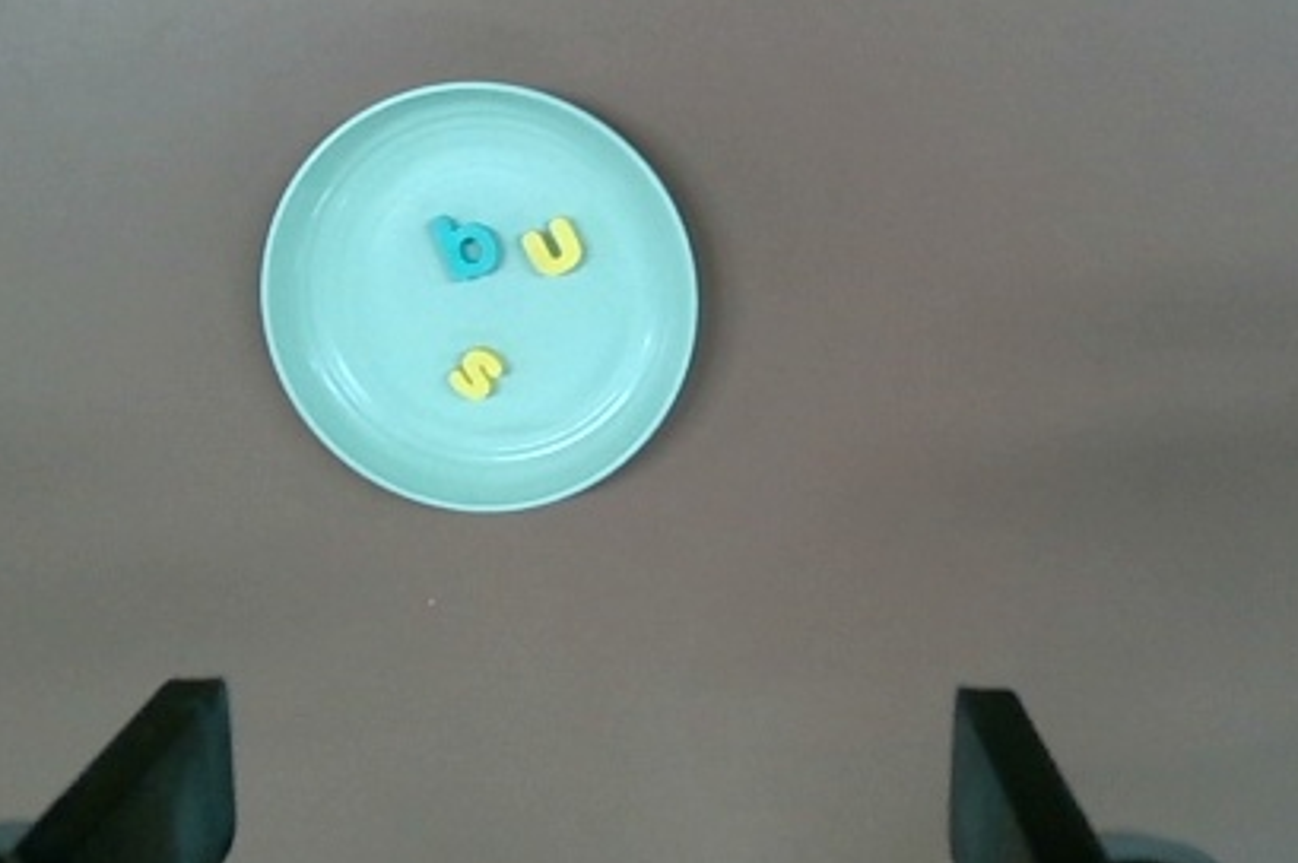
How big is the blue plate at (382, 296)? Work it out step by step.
True span ≈ 19.7 cm
Edges: (261, 296), (696, 296)
Span in the image = 696 − 261 = 435 px
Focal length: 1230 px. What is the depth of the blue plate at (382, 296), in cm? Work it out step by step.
Depth = focal length × true span ÷ span in the image = 1230 × 19.7 ÷ 435 = 55.7 cm
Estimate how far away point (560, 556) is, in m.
0.60
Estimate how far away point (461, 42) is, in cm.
56.1
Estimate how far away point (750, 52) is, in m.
0.56
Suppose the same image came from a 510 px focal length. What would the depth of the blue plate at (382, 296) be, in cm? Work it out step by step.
Depth = focal length × true span ÷ span in the image = 510 × 19.7 ÷ 435 = 23.1 cm
